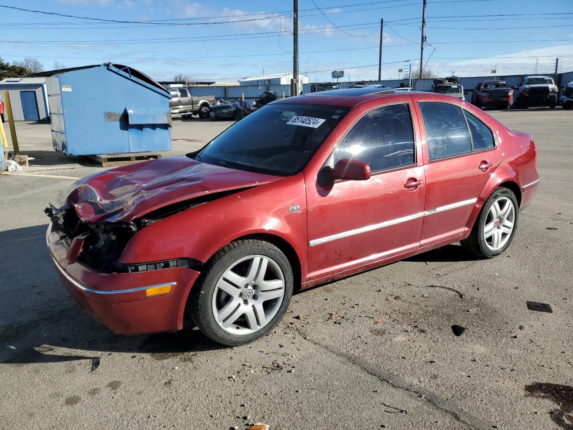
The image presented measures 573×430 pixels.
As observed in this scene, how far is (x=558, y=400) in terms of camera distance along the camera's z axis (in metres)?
2.57

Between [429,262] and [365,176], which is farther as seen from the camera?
[429,262]

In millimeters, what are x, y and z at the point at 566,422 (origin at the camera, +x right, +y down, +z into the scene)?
(1439, 1066, 2404)

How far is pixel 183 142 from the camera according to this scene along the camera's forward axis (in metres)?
15.5

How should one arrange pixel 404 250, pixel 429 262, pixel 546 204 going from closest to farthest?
pixel 404 250
pixel 429 262
pixel 546 204

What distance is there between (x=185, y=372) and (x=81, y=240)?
1.06m

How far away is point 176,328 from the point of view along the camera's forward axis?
290cm

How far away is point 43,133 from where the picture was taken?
2153 cm

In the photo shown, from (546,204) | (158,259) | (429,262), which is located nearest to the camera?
(158,259)

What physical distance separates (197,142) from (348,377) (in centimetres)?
1363

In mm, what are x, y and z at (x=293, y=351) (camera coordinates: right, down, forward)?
(46, 894, 3064)

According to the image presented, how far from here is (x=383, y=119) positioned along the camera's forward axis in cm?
377

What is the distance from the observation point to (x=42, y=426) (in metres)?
2.39

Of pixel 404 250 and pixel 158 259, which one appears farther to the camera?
pixel 404 250

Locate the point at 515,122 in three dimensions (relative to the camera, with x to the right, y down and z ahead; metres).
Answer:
(9.47, -3.80, 19.28)

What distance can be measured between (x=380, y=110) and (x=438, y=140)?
64cm

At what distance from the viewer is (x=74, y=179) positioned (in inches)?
353

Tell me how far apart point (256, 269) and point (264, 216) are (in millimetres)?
351

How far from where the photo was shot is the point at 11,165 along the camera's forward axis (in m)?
9.71

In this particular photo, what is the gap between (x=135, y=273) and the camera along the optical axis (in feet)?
8.78

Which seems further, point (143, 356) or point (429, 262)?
point (429, 262)

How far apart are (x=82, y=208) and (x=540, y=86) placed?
103 feet

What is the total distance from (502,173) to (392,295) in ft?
5.61
